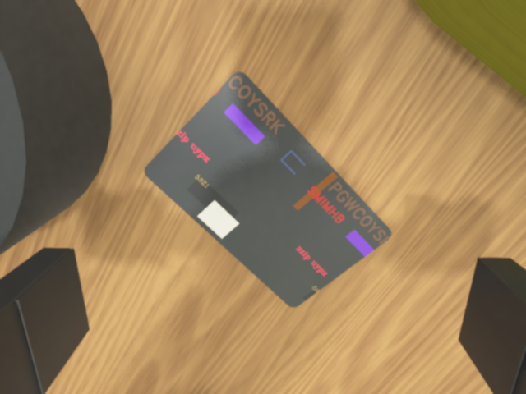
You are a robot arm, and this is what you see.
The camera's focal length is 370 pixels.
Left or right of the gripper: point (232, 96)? Left
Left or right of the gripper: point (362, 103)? Right
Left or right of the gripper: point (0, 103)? Left
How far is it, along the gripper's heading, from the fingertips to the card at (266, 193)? About 5.6 centimetres
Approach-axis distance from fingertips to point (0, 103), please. About 1.0 centimetres
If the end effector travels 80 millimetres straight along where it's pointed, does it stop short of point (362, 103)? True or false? False
